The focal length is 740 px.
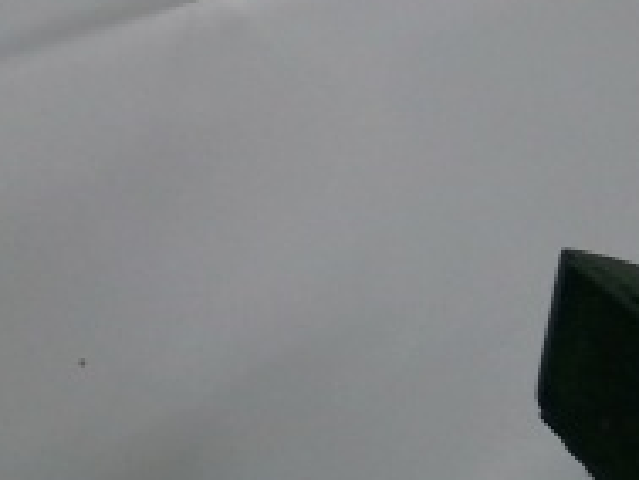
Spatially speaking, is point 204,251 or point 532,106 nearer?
point 204,251

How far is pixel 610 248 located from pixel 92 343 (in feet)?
0.430

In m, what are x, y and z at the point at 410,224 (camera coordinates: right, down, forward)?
(0.022, -0.004, 0.197)

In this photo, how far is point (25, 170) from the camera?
0.187m

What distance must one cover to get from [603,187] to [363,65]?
74mm

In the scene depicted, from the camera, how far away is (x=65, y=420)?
0.150 meters

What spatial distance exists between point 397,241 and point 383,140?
0.035 meters

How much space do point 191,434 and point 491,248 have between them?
0.295 ft

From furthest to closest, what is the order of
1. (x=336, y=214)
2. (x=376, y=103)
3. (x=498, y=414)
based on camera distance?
(x=376, y=103) → (x=336, y=214) → (x=498, y=414)

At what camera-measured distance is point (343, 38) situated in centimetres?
23.7

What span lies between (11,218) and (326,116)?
0.093 meters

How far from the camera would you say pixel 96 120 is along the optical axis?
0.661 feet

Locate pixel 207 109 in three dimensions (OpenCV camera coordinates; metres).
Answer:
(-0.032, -0.038, 0.210)

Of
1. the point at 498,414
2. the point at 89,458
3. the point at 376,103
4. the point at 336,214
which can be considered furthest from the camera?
the point at 376,103

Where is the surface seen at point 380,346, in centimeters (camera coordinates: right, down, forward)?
(1.3, 2.4, 17.5)

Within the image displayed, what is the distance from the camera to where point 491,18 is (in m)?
0.253

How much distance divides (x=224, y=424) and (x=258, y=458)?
10mm

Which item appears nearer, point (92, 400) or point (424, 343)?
point (92, 400)

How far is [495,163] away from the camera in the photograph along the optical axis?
8.43 inches

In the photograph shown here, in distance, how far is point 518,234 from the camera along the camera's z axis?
0.200 meters

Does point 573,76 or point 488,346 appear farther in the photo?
point 573,76

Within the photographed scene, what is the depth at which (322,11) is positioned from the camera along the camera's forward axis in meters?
0.244

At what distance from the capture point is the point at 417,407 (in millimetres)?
167
